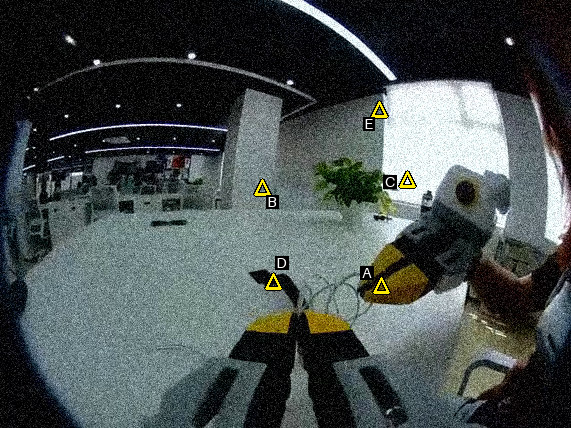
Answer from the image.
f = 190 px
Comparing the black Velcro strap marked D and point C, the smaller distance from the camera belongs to the black Velcro strap marked D.
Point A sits 0.12 meters from the camera.
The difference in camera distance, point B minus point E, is 0.80 meters.
